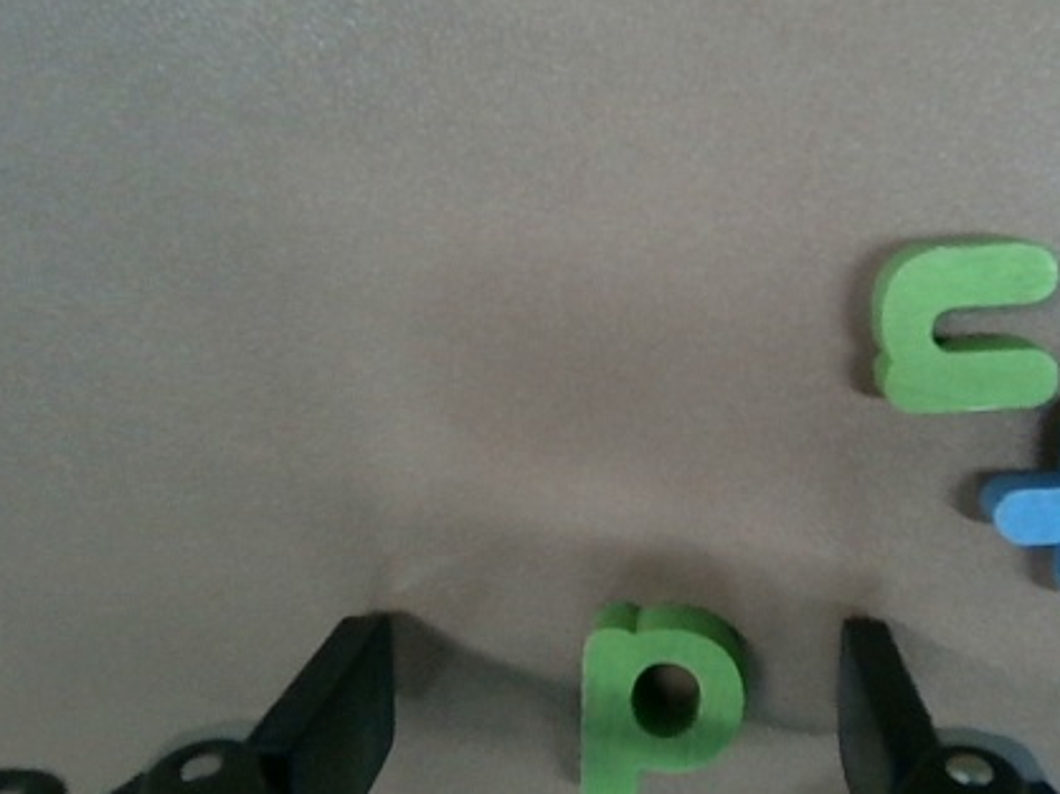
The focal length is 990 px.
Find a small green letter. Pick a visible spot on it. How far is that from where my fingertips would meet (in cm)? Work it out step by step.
Where the fingertips would meet: at (613, 694), depth ~ 16.4 cm
Small green letter: at (663, 719), depth ~ 14.9 cm
Ahead = object depth - fingertip depth = 14.9 - 16.4 = -1.5 cm
Right of the fingertips ~ 0.9 cm
Down from the fingertips ~ -0.2 cm
Straight-line distance = sqrt(ahead**2 + right**2 + down**2) = sqrt((-1.5)**2 + 0.9**2 + (-0.2)**2) = 1.8 cm
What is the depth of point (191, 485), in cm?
14.7
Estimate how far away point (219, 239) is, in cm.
14.1
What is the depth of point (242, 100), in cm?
13.7
